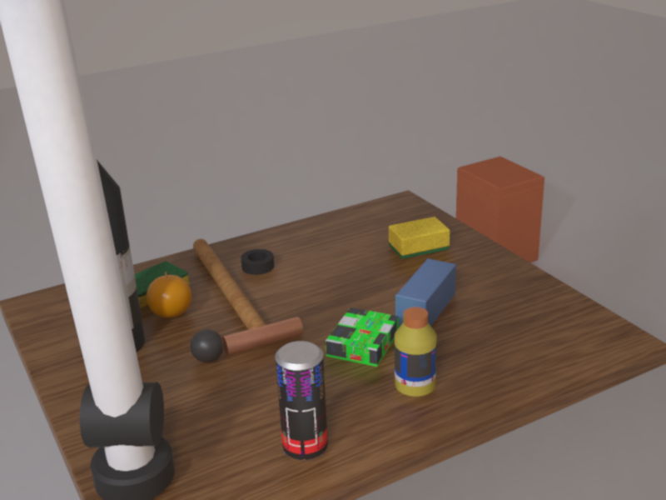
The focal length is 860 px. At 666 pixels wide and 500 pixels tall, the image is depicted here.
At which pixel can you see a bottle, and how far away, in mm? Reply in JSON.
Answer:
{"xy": [415, 354], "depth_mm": 1060}

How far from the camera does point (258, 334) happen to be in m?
1.187

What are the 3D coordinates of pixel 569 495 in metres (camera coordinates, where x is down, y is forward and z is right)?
(0.579, 2.041, 0.560)

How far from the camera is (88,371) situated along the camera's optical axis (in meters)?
0.878

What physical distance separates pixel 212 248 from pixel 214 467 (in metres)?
0.552

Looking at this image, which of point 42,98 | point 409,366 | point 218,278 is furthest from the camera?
point 218,278

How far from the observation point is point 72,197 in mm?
763

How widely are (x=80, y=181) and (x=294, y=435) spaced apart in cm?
38.5

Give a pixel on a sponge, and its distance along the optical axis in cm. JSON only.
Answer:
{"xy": [419, 237], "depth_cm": 140.6}

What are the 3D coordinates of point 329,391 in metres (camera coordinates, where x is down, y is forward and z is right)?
(0.181, 1.105, -0.005)

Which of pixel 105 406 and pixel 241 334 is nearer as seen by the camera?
pixel 105 406

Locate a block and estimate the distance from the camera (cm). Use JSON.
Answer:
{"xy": [428, 290], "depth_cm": 121.7}

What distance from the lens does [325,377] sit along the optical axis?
113.3cm

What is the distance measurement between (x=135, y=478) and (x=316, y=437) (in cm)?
20.2

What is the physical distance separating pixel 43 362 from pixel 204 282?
11.25 inches

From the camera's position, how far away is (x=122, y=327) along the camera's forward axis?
33.72 inches

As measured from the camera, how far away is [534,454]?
7.126 feet

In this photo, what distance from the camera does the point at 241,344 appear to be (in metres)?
1.178

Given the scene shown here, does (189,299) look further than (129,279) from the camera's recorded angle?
Yes

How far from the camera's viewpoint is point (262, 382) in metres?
1.129

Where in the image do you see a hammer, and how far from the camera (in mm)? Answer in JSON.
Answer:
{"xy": [244, 309], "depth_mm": 1246}
